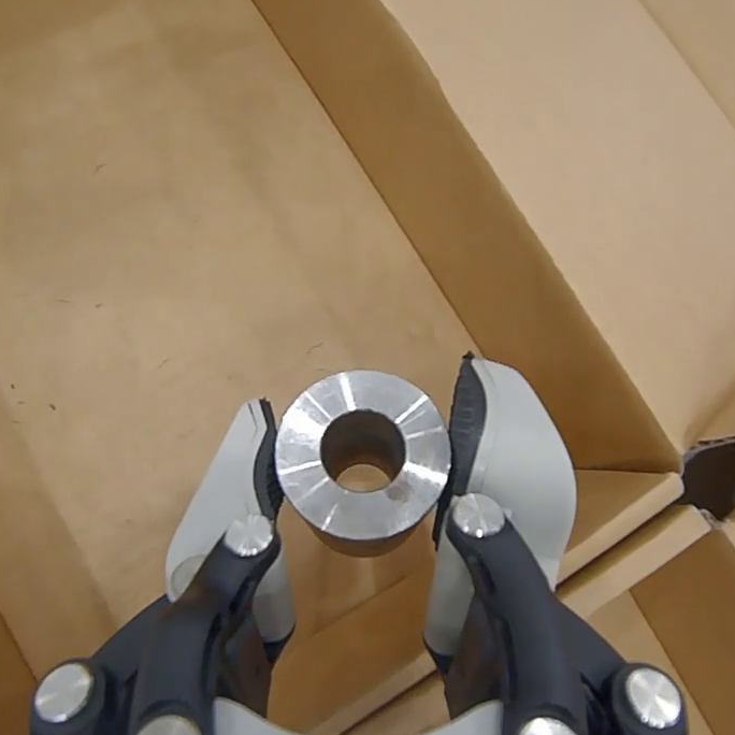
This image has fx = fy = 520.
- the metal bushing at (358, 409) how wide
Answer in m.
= 0.037
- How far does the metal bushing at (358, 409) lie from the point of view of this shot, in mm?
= 113
